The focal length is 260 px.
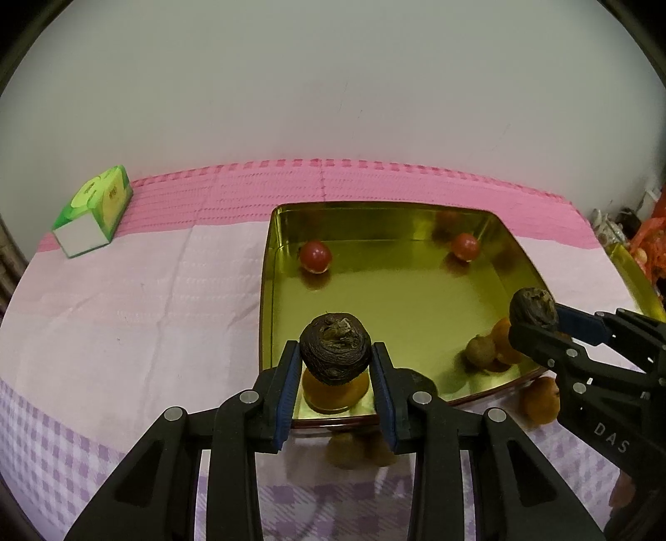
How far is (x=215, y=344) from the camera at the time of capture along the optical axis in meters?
0.179

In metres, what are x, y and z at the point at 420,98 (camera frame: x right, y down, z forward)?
(0.133, -0.281, 0.295)

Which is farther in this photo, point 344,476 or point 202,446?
point 344,476

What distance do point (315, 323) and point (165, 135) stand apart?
417mm

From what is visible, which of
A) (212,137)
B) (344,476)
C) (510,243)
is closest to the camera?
(344,476)

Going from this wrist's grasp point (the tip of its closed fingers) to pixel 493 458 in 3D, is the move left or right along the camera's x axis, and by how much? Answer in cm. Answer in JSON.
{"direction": "right", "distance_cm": 4.4}

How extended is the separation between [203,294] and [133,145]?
35.3 cm

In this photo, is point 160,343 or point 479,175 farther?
point 479,175

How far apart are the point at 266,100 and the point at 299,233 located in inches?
9.20

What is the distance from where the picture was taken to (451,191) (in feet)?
1.131

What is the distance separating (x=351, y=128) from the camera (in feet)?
1.104

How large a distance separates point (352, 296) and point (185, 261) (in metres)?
0.171

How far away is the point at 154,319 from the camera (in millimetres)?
187

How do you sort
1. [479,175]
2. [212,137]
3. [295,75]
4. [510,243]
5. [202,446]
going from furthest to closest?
1. [479,175]
2. [212,137]
3. [295,75]
4. [510,243]
5. [202,446]

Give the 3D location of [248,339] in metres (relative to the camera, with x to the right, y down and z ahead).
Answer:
(-0.064, 0.043, 0.185)

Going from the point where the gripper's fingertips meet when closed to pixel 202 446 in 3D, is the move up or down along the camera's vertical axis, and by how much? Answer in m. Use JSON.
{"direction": "down", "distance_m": 0.019}

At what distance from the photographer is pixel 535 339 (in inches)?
4.25

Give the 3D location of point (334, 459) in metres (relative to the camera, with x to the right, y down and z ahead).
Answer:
(0.001, 0.101, 0.121)

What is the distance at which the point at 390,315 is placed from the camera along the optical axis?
0.207 metres

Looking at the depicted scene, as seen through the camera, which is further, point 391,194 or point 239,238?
point 391,194

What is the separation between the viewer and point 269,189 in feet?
1.033

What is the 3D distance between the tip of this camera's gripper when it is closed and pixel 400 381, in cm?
5.0

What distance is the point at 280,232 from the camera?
0.224 metres

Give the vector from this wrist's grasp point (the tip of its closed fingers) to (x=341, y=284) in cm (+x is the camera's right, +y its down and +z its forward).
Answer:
(0.8, -3.4, 9.3)

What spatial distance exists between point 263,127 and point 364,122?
6.03 inches

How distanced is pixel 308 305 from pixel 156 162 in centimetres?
38.8

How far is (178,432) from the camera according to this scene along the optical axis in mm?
56
